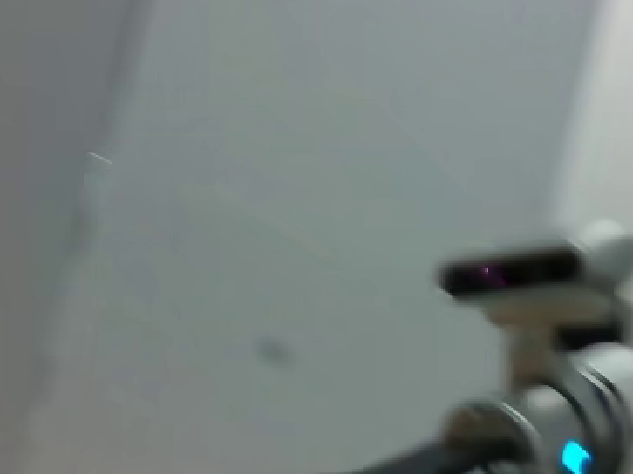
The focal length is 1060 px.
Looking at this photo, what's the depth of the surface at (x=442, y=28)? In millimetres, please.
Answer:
924 millimetres.
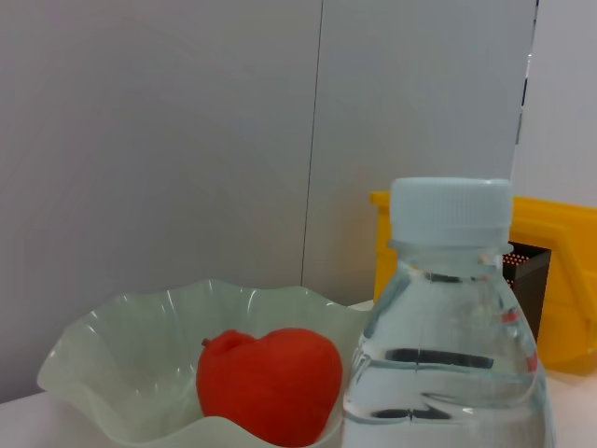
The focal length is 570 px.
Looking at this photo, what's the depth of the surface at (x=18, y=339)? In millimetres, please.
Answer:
407 millimetres.
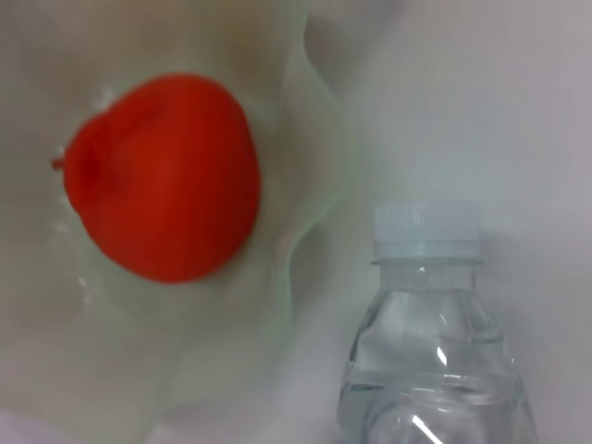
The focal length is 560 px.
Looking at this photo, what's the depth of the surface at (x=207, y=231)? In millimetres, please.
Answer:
211 millimetres.
